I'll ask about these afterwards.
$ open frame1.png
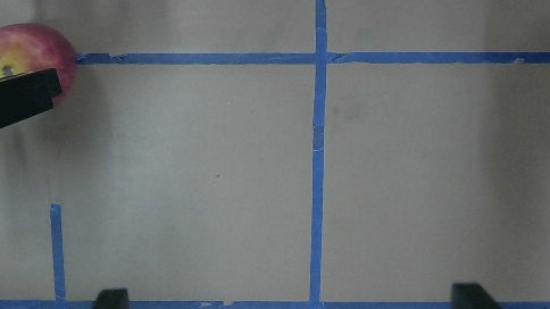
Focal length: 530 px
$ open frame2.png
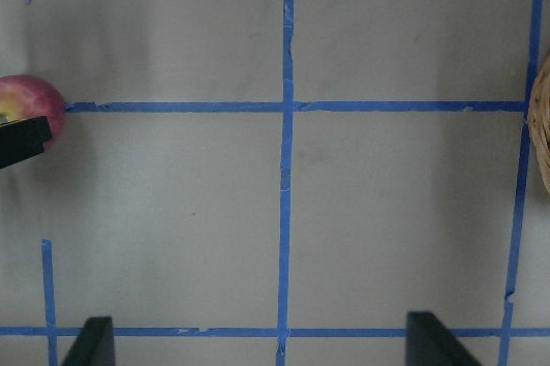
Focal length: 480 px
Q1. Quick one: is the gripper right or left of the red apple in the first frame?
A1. Right

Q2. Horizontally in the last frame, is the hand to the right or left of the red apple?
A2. Right

